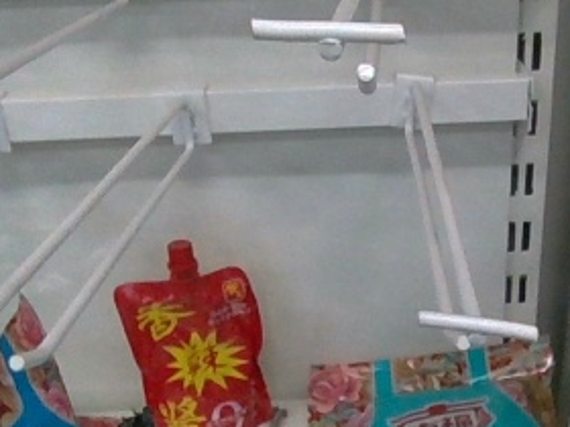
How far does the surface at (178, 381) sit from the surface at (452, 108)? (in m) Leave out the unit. 0.285
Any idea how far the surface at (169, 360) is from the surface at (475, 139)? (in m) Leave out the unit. 0.277
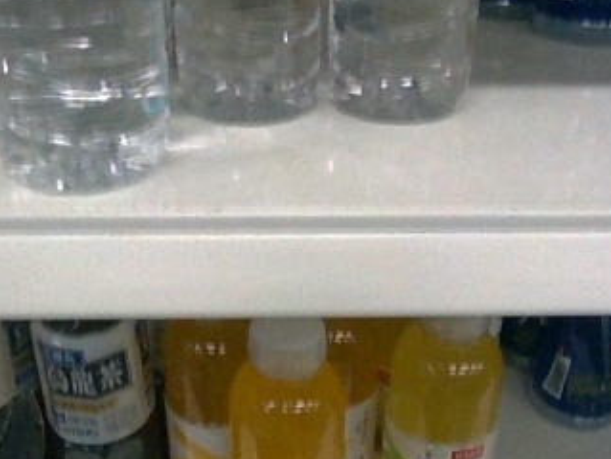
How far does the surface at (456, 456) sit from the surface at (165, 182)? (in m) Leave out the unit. 0.252
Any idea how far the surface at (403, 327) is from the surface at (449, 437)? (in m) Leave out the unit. 0.066
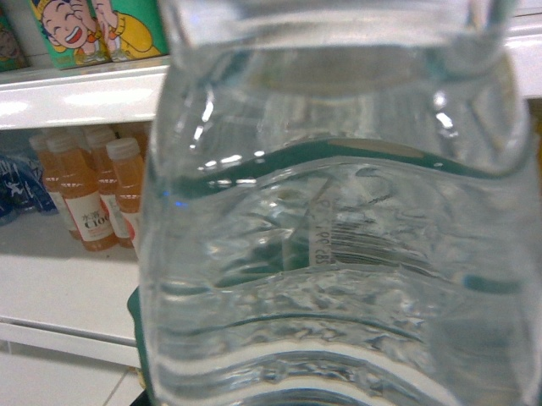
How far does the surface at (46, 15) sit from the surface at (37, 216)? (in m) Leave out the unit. 0.535
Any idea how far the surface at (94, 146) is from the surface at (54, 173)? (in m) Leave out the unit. 0.112
